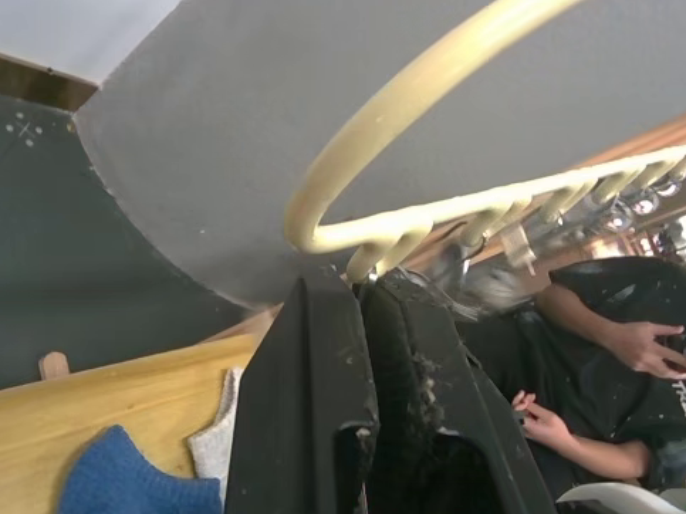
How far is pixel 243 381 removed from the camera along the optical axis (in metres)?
0.071

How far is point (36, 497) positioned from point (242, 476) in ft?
0.878

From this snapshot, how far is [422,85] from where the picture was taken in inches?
2.53

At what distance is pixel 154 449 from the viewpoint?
32.1 centimetres

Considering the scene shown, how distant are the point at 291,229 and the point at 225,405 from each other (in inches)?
12.50

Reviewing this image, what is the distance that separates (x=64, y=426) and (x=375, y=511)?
28.1cm

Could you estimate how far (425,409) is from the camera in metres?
0.064

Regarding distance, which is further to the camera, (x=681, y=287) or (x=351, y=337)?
(x=681, y=287)

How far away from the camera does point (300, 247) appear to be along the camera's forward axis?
82mm

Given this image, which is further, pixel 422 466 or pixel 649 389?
pixel 649 389

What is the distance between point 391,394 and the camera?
0.070 meters

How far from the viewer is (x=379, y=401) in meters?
0.071

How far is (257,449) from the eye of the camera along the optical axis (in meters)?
0.060

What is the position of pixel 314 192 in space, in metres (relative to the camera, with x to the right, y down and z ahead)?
(-0.004, -0.008, 0.073)

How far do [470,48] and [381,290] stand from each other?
3.5 cm

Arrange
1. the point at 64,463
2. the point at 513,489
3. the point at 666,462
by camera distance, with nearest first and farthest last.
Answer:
the point at 513,489
the point at 64,463
the point at 666,462

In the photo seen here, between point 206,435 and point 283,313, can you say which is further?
point 206,435

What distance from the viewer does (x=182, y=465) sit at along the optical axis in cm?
32.8

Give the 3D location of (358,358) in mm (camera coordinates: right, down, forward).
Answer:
(2, 12, 68)

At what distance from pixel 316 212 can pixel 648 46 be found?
68.6 cm

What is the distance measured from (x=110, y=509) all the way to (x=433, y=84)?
0.956 feet

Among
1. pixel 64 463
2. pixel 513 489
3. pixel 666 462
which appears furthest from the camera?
pixel 666 462

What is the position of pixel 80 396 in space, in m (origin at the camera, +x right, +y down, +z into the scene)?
(-0.151, 0.080, 0.310)
